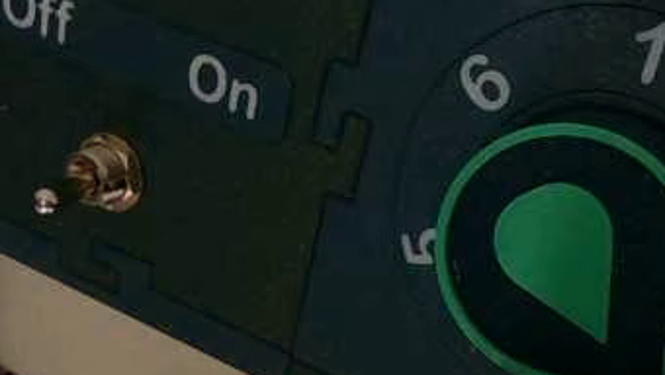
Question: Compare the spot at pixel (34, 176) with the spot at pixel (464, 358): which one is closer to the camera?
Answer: The spot at pixel (464, 358).

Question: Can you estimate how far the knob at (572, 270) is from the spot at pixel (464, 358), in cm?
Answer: About 4.2 centimetres.

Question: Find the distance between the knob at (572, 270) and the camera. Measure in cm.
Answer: About 12.1 centimetres.

